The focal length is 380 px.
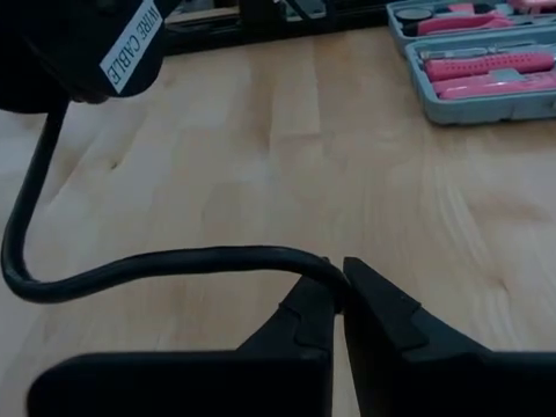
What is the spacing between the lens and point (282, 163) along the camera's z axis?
29.0cm

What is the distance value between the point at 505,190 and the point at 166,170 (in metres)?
0.25

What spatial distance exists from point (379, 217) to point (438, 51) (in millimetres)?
207

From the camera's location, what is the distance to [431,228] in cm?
21.9

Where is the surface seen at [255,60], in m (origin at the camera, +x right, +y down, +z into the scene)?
(-0.026, -0.173, 0.444)

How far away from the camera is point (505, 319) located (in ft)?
0.56

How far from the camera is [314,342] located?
60mm

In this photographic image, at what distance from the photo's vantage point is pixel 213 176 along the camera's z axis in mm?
293

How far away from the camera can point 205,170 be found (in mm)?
300

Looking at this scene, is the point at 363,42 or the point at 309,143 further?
the point at 363,42

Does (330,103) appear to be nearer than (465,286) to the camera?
No

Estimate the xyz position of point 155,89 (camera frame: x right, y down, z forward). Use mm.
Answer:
(-135, -132, 428)

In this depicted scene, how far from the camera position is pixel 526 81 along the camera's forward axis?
28.2 cm

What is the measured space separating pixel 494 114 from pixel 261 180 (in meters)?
0.18

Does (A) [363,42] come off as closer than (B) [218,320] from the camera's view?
No

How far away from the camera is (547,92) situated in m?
0.26

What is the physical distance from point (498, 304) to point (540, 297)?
2.1cm
